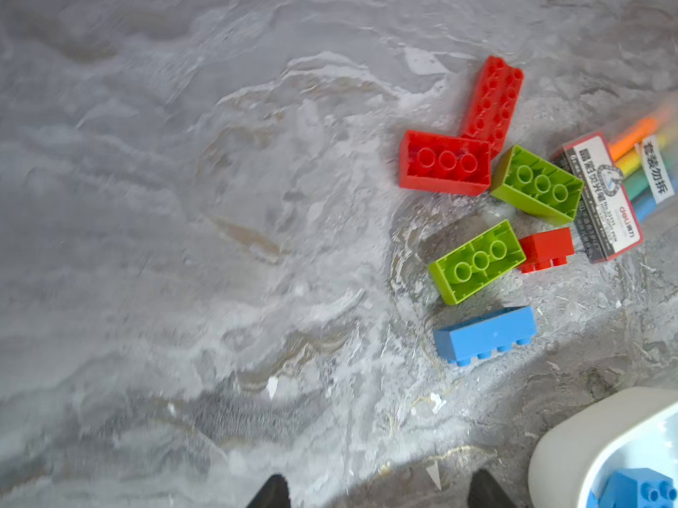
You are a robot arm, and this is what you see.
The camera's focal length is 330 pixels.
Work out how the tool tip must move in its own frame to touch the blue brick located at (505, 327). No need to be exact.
In the end effector's frame, the offset from the fingertips to the blue brick located at (505, 327) is 9 centimeters to the right, 3 centimeters down and 13 centimeters forward.
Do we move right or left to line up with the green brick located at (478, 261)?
My answer: right.
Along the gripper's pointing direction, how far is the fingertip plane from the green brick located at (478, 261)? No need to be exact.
17 centimeters ahead.
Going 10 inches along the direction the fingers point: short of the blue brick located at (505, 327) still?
No
